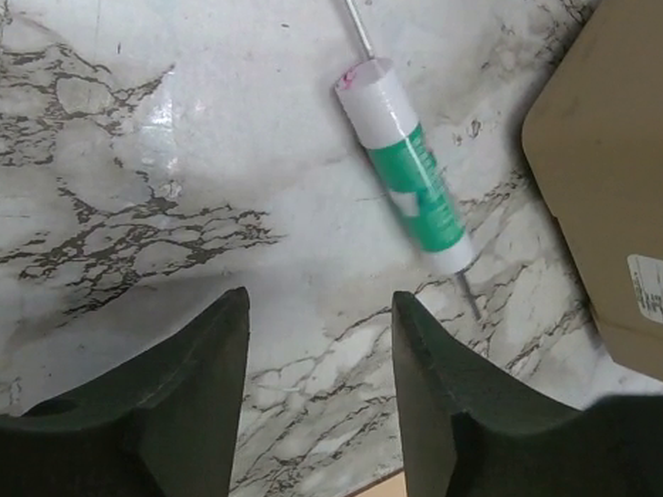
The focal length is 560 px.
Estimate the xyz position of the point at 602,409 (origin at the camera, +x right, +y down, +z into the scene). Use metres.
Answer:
(0.019, 0.011, 0.038)

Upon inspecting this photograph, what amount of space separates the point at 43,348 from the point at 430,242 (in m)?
0.12

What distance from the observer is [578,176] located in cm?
22.5

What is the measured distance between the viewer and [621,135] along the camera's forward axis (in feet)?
0.65

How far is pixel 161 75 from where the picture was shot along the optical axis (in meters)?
0.14

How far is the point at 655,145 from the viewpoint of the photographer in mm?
190

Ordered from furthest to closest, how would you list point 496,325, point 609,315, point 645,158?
point 609,315 → point 496,325 → point 645,158

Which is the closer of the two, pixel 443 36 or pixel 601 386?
pixel 443 36

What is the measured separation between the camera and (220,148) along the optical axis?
0.502 feet

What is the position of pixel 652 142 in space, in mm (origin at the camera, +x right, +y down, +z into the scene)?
(113, -37, 190)

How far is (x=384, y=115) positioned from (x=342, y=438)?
0.12m

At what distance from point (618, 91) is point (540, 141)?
34mm

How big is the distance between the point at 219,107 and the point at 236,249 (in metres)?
0.04

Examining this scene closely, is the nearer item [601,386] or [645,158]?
[645,158]

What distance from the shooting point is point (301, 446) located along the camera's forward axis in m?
0.20

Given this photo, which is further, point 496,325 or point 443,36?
point 496,325

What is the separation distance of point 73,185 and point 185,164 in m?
0.03

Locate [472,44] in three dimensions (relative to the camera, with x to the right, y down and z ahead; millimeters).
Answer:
(55, -80, 214)

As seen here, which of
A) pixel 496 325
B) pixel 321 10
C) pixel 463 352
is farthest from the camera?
pixel 496 325

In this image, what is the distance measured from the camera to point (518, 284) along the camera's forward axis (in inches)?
10.66

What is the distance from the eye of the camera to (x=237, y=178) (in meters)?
0.16

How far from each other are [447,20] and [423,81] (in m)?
0.03

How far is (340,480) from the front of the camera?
0.693 ft
